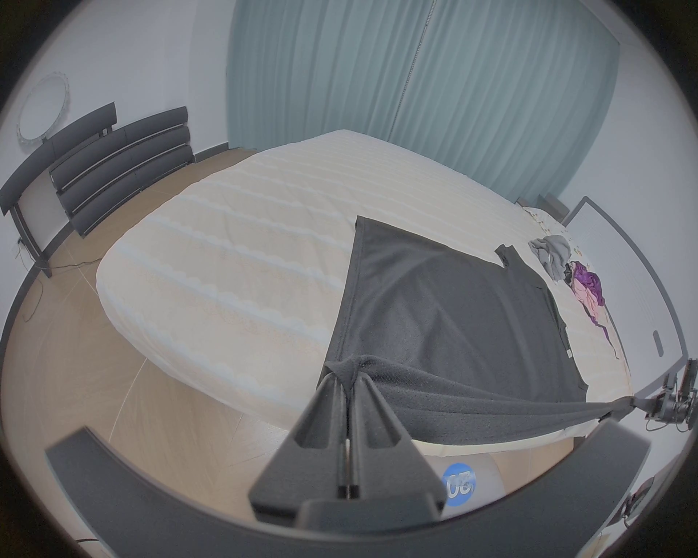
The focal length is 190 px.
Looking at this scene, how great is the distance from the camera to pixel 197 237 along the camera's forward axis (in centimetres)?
24.3

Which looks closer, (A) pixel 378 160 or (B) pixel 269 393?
(B) pixel 269 393

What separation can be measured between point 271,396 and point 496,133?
193.9 centimetres

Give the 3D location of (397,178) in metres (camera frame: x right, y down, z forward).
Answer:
(0.170, -0.348, 0.592)

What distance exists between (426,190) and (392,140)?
1.07 m

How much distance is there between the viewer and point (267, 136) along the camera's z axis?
1.53 m

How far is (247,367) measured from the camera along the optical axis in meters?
0.17

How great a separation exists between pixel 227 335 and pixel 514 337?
1.442 feet

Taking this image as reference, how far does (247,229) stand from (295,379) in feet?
0.79

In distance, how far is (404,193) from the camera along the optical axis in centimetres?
50.9

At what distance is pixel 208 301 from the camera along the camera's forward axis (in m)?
0.19

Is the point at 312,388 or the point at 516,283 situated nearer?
the point at 312,388

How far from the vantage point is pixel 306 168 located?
1.577ft

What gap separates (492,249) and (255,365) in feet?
1.95

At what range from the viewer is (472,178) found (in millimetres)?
1312

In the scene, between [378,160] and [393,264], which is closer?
[393,264]

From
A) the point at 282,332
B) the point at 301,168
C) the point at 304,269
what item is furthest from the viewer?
the point at 301,168

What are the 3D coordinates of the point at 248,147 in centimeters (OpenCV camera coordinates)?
(-109.4, -144.0, 165.0)

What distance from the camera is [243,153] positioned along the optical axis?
1.64 meters

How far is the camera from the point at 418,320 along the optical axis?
0.24 m

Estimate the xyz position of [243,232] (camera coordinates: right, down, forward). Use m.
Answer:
(-0.168, -0.075, 0.274)

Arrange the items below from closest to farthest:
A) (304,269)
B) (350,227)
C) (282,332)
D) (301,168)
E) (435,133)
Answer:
(282,332) → (304,269) → (350,227) → (301,168) → (435,133)
